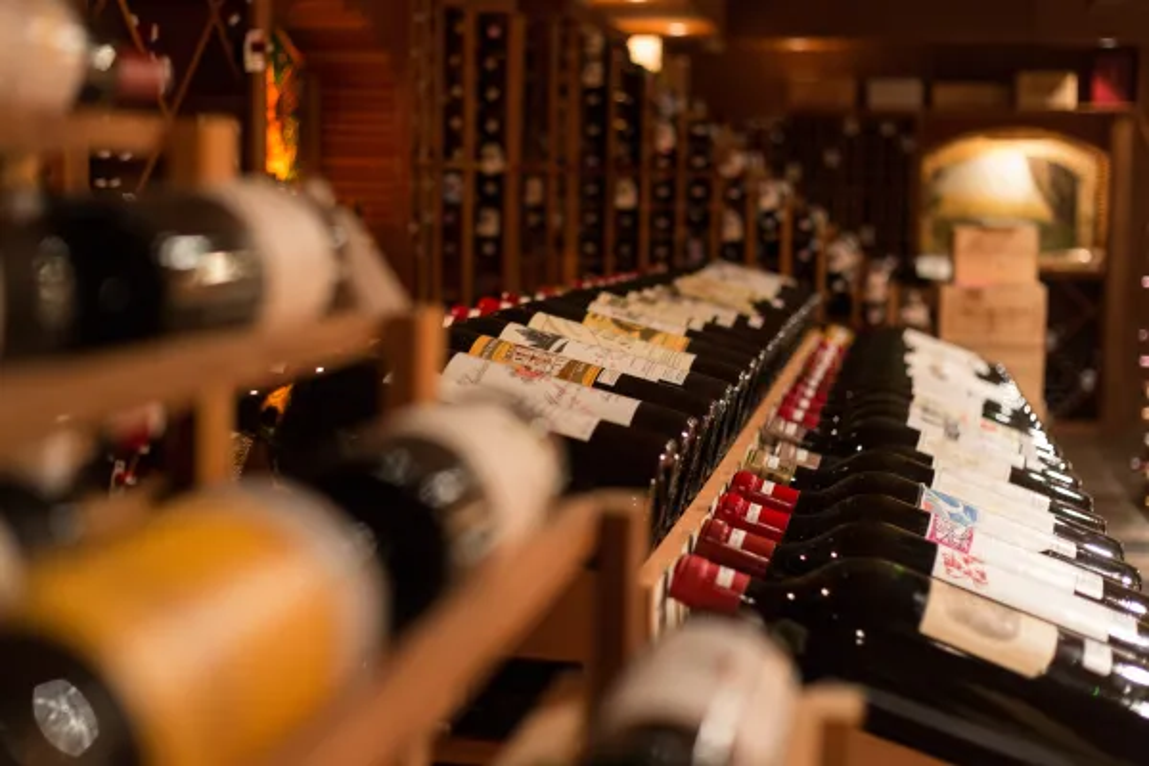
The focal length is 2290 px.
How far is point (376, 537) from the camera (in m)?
0.909
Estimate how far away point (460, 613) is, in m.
0.902
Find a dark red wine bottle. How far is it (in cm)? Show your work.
Location: (933, 529)
Opposite edges: (719, 502), (1140, 575)
Size in the image = √((1140 - 719)² + (575 - 502)²) = 427 px
Physical size ≈ 27.5 cm
Depth = focal length · physical size / size in the image = 2290 · 27.5 / 427 = 147.5 cm
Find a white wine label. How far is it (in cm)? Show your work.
Location: (542, 389)
Opposite edges: (449, 364), (634, 412)
Size in the image = √((634 - 449)² + (412 - 364)²) = 191 px
Physical size ≈ 11.1 cm
Depth = focal length · physical size / size in the image = 2290 · 11.1 / 191 = 133.1 cm
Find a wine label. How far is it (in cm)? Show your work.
Location: (1033, 596)
Opposite edges: (935, 562), (1136, 634)
Size in the image = √((1136 - 935)² + (634 - 562)²) = 214 px
Physical size ≈ 12.7 cm
Depth = focal length · physical size / size in the image = 2290 · 12.7 / 214 = 135.9 cm
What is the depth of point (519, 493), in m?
0.974
